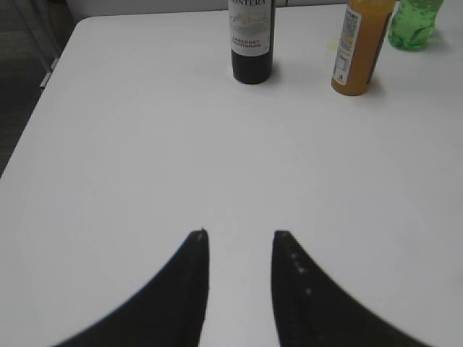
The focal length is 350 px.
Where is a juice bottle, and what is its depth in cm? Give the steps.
Pixel: (367, 16)
Edges: (340, 40), (379, 49)
Span in pixels = sqrt((379 - 340)**2 + (49 - 40)**2) = 40 px
Physical span ~ 4.9 cm
Depth = focal length * physical span / span in pixels = 350 * 4.9 / 40 = 42.9 cm
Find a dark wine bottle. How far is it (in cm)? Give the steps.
Pixel: (251, 16)
Edges: (231, 41), (273, 41)
Span in pixels = 273 - 231 = 42 px
Physical span ~ 5.7 cm
Depth = focal length * physical span / span in pixels = 350 * 5.7 / 42 = 47.5 cm
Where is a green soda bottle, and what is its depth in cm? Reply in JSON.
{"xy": [412, 24], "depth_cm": 51.6}
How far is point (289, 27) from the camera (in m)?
0.617
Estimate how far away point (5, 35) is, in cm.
205.1
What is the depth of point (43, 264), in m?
0.368
